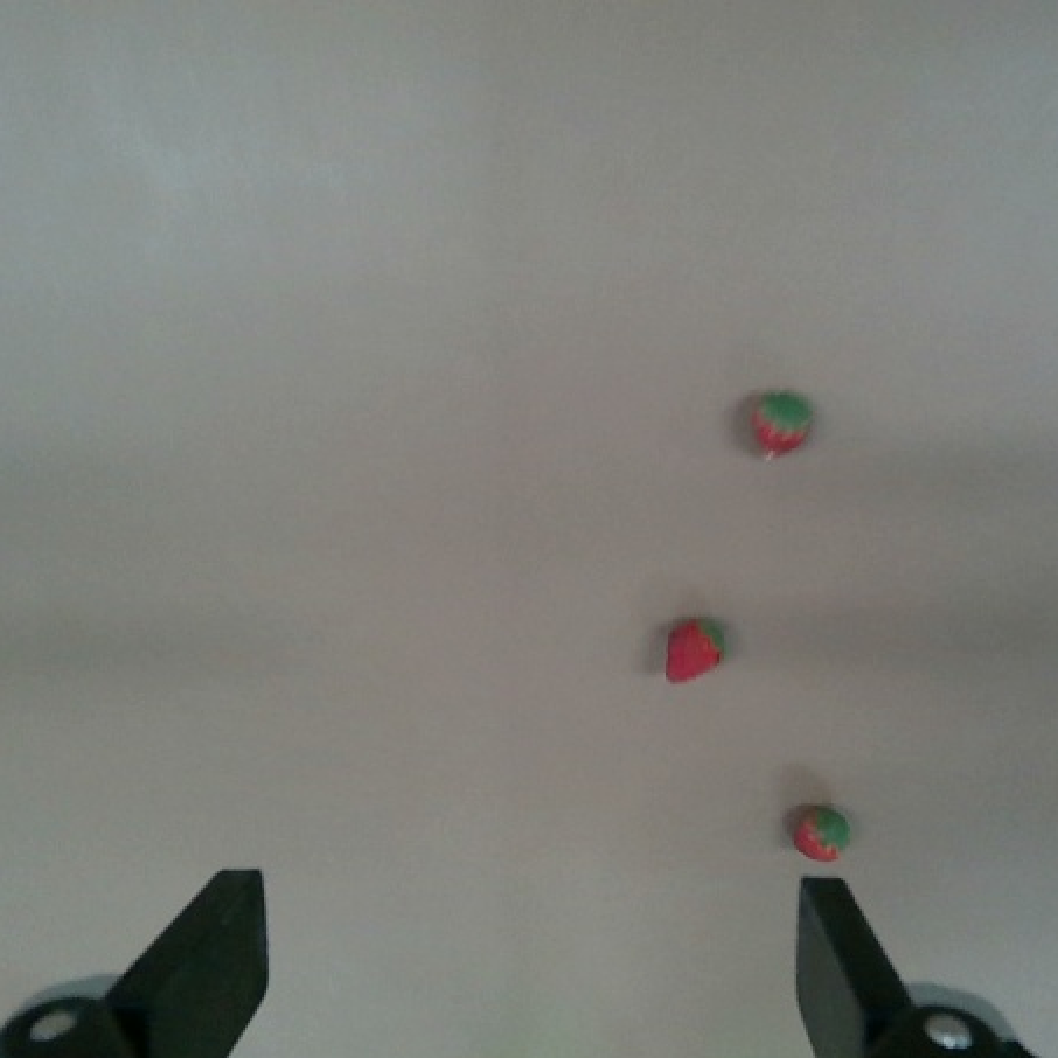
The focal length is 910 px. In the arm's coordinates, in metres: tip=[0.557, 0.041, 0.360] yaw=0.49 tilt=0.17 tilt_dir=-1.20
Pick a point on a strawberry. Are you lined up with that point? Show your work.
Strawberry: pixel (783, 414)
Spot straight below the gripper: (585, 493)
Gap right in the picture ≈ 0.105 m
Gap up in the picture ≈ 0.046 m
Picture right, in the arm's axes = (cos(yaw), sin(yaw)) = (cos(0.49), sin(0.49)) = (0.882, 0.471)
Picture up, in the arm's axes = (-sin(yaw), cos(yaw)) = (-0.471, 0.882)
Move = gap right · picture right + gap up · picture up = 0.105 · (0.882, 0.471) + 0.046 · (-0.471, 0.882) = (0.071, 0.090) m
Target = tip + move = (0.557, 0.041) + (0.071, 0.090) = (0.628, 0.131) m
Distance to move = √(0.071² + 0.090²) = 0.115 m
Lined up (within 0.02 m)? 0.115 ≥ 0.02, so no
